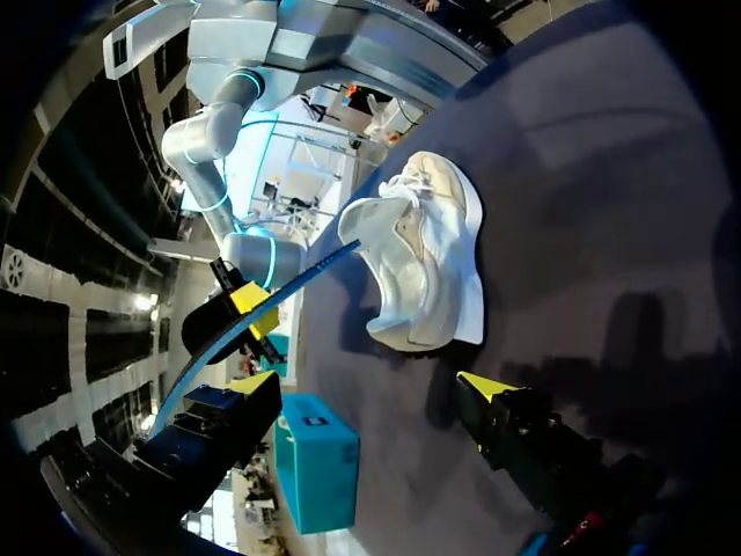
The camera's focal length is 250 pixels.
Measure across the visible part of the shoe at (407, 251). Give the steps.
True span: about 14.0 cm
Edges: (357, 252), (475, 250)
Apparent span = sqrt((475 - 357)^2 + (252 - 250)^2) = 118 px
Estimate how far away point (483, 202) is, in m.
0.275
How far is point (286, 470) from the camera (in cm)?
62.0
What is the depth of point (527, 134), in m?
0.209
